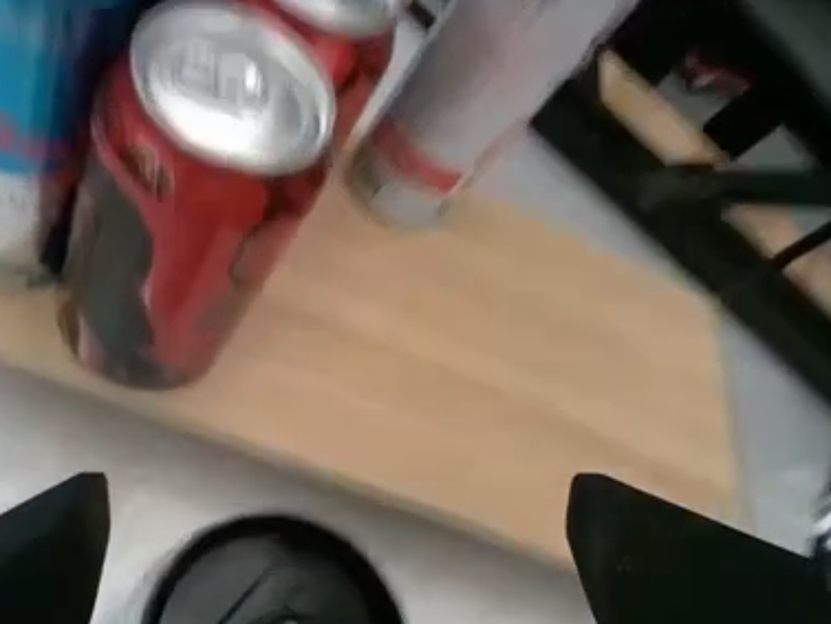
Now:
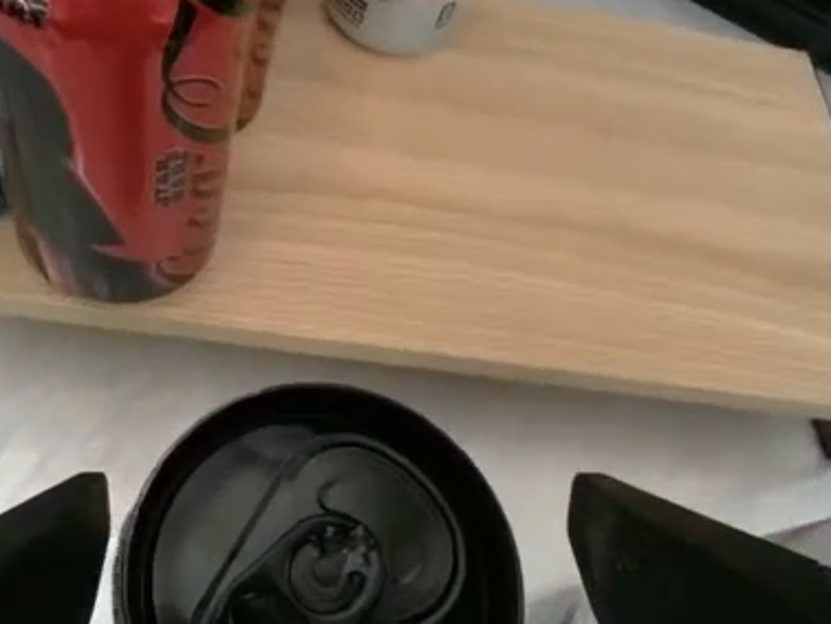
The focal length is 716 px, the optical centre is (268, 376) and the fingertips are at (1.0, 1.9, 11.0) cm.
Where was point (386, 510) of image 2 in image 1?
[331, 618]
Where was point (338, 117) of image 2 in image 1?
[339, 266]
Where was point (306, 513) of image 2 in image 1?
[275, 608]
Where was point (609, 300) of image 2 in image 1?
[517, 468]
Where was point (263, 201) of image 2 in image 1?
[264, 325]
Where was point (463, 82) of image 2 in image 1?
[446, 261]
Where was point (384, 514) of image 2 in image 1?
[329, 621]
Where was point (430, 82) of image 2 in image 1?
[420, 255]
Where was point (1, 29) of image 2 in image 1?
[125, 187]
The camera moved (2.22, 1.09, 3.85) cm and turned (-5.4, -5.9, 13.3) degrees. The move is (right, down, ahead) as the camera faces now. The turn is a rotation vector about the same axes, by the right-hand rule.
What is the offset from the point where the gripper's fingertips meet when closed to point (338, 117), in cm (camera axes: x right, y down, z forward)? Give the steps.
Same point in image 1: (339, 266)
Lens distortion: small
Without the rotation = (339, 266) rotated by (5.4, 5.9, -13.3) degrees = (380, 172)
Disparity in y = 172 - 117 = 55 px
Pixels from centre = 172 - 376 = -204 px
Depth = (focal length × move down - pixels from centre × move ahead) / disparity = (716 × 1.09 - (-204) × 3.85) / 55 = (780.44 - (-785.4)) / 55 = 1565.84 / 55 = 28.5 cm
Right of the camera = (x - centre x) × depth / focal length = (338 - 268) × 28.5 / 716 = 2.8 cm
Down from the camera = (y - centre y) × depth / focal length = (117 - 376) × 28.5 / 716 = -10.3 cm
From the fingertips = (right, down, depth) - fingertips = (2.8, -10.3, 28.5) - (1.0, 1.9, 11.0) = (1.8, -12.2, 17.5) cm
Between the fingers? no
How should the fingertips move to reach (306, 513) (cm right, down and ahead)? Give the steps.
Same point in image 1: (275, 608)
Lens distortion: small
Without the rotation = (275, 608) rotated by (5.4, 5.9, -13.3) degrees = (392, 522)
Disparity in x = 392 - 306 = 86 px
Pixels from centre = 392 - 268 = 124 px
Depth = (focal length × move right - pixels from centre × move ahead) / disparity = (716 × 2.22 - 124 × 3.85) / 86 = (1589.52 - 477.4) / 86 = 1112.12 / 86 = 12.9 cm
Right of the camera = (x - centre x) × depth / focal length = (306 - 268) × 12.9 / 716 = 0.7 cm
Down from the camera = (y - centre y) × depth / focal length = (513 - 376) × 12.9 / 716 = 2.5 cm
From the fingertips = (right, down, depth) - fingertips = (0.7, 2.5, 12.9) - (1.0, 1.9, 11.0) = (-0.3, 0.6, 1.9) cm
Between the fingers? no
